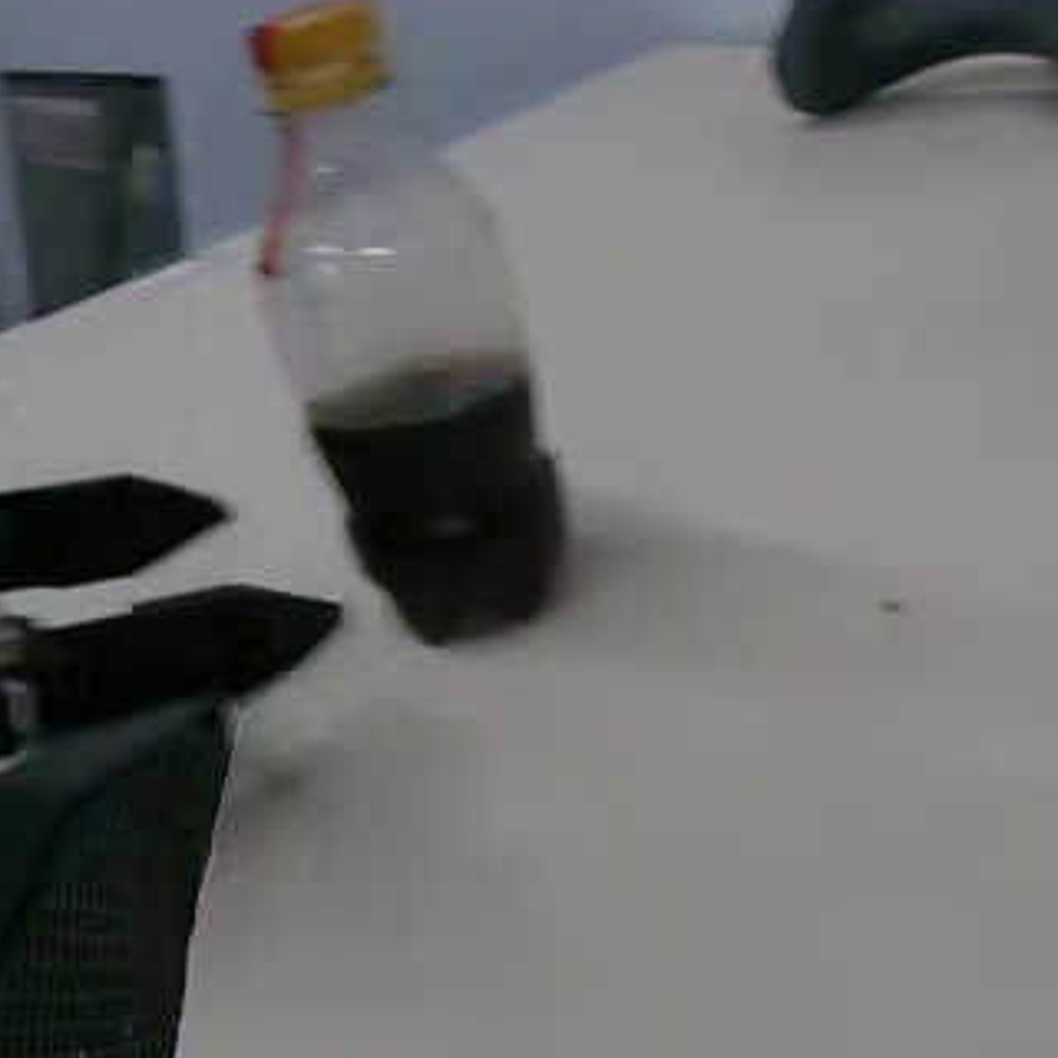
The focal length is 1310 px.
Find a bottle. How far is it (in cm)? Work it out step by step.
Position in the image: (408, 391)
Edges: (294, 8), (501, 629)
Size in the image = √((501 − 294)² + (629 − 8)²) = 655 px
Physical size ≈ 15.6 cm
Depth = focal length × physical size ÷ size in the image = 1310 × 15.6 ÷ 655 = 31.2 cm
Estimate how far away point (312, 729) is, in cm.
33.2
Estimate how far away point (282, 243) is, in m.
0.303
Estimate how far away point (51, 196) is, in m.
0.846
